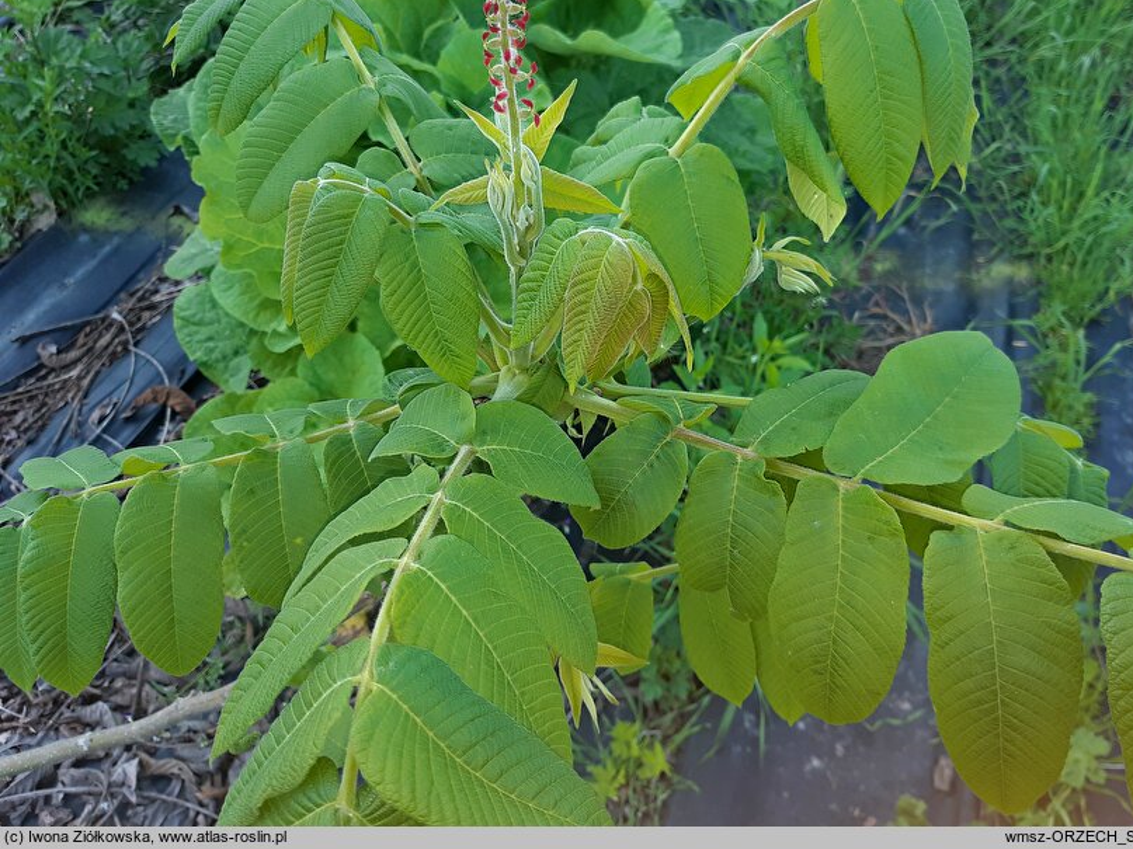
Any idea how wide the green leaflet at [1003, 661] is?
Approximately 0.060 meters
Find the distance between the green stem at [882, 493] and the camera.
Approximately 0.501 meters
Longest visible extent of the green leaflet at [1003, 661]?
Approximately 0.109 meters
